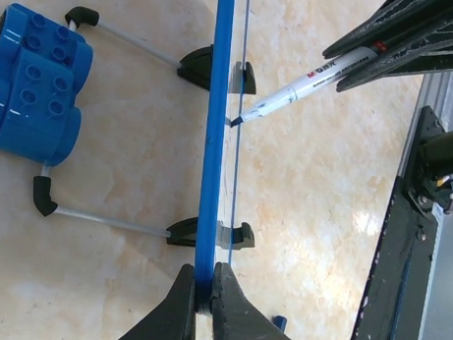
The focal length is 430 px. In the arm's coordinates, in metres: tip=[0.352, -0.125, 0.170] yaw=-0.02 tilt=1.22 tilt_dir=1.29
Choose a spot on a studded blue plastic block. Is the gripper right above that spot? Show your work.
Studded blue plastic block: at (27, 125)
Where the gripper would land: (62, 300)
Offset right in the image ≈ -0.044 m
Offset up in the image ≈ 0.091 m
Image right, in the arm's axes = (cos(yaw), sin(yaw)) = (cos(-0.02), sin(-0.02)) = (1.000, -0.020)
Image up, in the arm's axes = (-sin(yaw), cos(yaw)) = (0.020, 1.000)
Move = offset right · image right + offset up · image up = -0.044 · (1.000, -0.020) + 0.091 · (0.020, 1.000) = (-0.042, 0.092) m
Goal = tip + move = (0.352, -0.125) + (-0.042, 0.092) = (0.310, -0.033) m
Distance to move = √((-0.042)² + 0.092²) = 0.101 m
Lined up (within 0.02 m)? 0.101 ≥ 0.02, so no
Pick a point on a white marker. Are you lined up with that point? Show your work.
White marker: at (345, 62)
Where the gripper would land: (62, 300)
Offset right in the image ≈ 0.071 m
Offset up in the image ≈ 0.106 m
Image right, in the arm's axes = (cos(yaw), sin(yaw)) = (cos(-0.02), sin(-0.02)) = (1.000, -0.020)
Image up, in the arm's axes = (-sin(yaw), cos(yaw)) = (0.020, 1.000)
Move = offset right · image right + offset up · image up = 0.071 · (1.000, -0.020) + 0.106 · (0.020, 1.000) = (0.073, 0.105) m
Goal = tip + move = (0.352, -0.125) + (0.073, 0.105) = (0.425, -0.020) m
Distance to move = √(0.073² + 0.105²) = 0.128 m
Lined up (within 0.02 m)? 0.128 ≥ 0.02, so no
